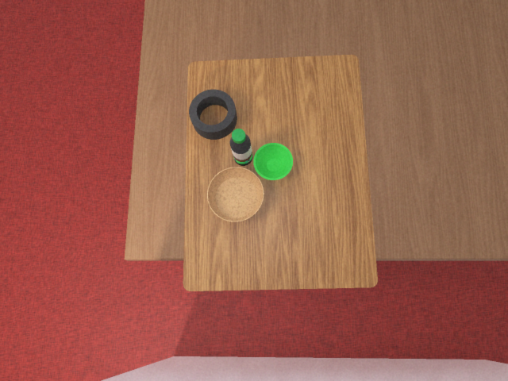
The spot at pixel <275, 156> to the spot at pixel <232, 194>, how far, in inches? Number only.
5.6
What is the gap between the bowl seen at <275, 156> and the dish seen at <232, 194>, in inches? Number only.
0.3
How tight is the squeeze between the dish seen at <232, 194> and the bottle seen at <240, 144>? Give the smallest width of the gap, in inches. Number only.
0.7
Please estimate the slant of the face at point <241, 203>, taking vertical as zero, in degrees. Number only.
90
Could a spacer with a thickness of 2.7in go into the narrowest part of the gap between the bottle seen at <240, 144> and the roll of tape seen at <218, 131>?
No
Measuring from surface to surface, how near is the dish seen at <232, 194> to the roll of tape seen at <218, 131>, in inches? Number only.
3.7
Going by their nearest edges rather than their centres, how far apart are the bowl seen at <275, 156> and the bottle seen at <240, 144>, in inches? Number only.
0.3
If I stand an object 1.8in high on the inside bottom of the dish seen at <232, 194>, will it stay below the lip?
No
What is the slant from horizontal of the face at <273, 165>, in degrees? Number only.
0
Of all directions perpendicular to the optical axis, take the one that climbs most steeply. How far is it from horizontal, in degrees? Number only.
16
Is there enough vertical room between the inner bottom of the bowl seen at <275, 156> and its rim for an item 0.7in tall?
Yes
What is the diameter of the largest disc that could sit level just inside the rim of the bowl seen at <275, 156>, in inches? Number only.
3.3
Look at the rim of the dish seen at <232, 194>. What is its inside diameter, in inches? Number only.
5.0
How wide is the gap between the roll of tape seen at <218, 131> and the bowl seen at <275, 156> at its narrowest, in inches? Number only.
3.5
